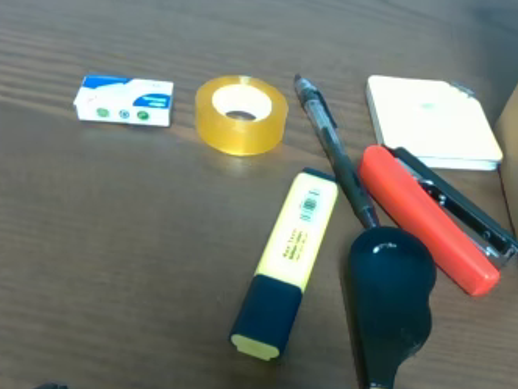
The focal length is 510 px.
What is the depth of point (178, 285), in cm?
24.1
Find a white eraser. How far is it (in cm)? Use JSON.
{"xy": [116, 99], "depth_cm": 29.3}
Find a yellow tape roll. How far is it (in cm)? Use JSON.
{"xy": [241, 103], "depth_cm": 31.1}
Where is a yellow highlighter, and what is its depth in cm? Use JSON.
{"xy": [261, 330], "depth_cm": 21.7}
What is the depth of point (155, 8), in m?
0.39
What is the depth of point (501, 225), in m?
0.31
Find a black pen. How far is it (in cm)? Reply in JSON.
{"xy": [312, 102], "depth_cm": 33.3}
